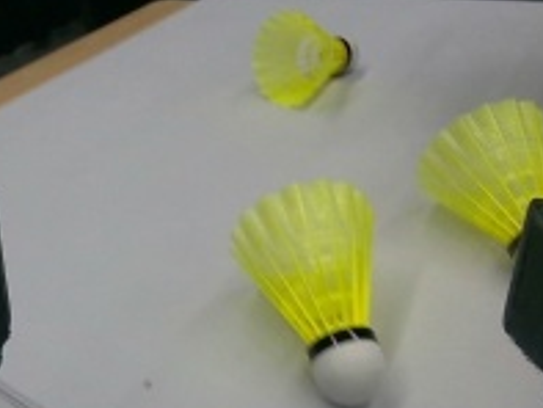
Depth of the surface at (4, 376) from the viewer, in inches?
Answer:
about 9.2 inches
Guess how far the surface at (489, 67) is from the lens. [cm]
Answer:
about 42.1 centimeters
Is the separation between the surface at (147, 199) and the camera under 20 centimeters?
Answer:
no
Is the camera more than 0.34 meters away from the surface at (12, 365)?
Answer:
no
